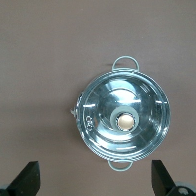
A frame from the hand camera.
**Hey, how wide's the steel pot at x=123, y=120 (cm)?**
24.5 centimetres

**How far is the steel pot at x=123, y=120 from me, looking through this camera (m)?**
0.442 metres

